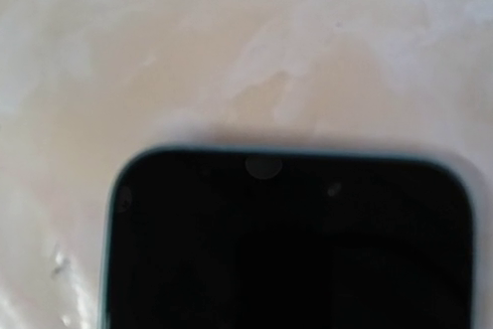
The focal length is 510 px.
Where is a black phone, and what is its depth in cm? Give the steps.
Pixel: (288, 289)
Edges: (103, 291), (472, 300)
Size in pixels = √((472 − 103)² + (300 − 291)²) = 369 px
Actual size ≈ 7.3 cm
Distance from the camera = focal length × actual size ÷ size in pixels = 510 × 7.3 ÷ 369 = 10.1 cm
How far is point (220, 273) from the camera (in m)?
0.096
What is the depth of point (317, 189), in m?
0.097
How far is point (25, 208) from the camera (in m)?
0.106
